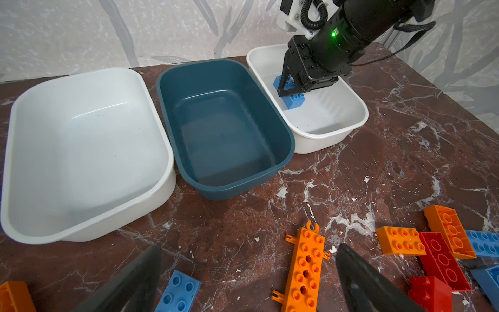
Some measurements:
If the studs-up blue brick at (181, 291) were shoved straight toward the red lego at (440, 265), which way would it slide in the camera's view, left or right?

right

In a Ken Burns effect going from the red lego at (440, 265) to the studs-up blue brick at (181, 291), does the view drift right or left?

left

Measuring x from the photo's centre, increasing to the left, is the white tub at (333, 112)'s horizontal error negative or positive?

negative

